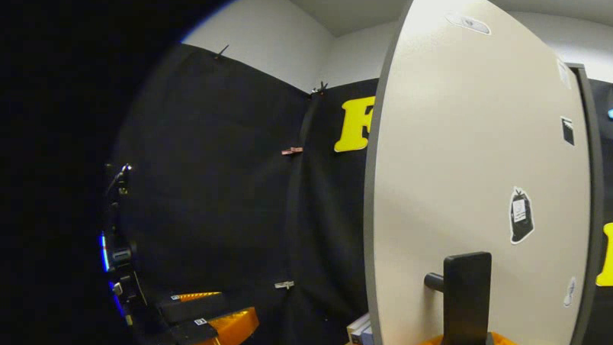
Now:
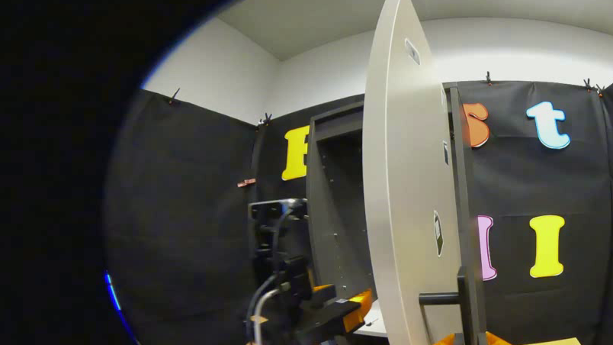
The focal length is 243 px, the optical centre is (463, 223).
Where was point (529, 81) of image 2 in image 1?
[609, 82]
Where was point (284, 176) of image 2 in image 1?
[336, 147]
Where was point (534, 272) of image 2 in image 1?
[599, 281]
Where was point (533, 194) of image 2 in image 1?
[610, 198]
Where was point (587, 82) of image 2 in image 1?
out of view
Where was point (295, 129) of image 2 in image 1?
[355, 99]
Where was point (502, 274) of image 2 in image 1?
hidden
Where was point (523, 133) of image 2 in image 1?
[605, 134]
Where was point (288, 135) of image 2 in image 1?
[346, 105]
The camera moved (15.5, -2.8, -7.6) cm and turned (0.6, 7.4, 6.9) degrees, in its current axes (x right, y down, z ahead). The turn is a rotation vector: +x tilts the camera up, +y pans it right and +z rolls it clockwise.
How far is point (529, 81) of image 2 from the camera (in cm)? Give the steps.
Match in image 1: (609, 82)
Lens distortion: too large to triangulate
Depth ≈ 94.0 cm
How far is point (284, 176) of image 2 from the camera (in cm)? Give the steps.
Match in image 1: (336, 147)
Lens distortion: too large to triangulate
Depth ≈ 90.7 cm
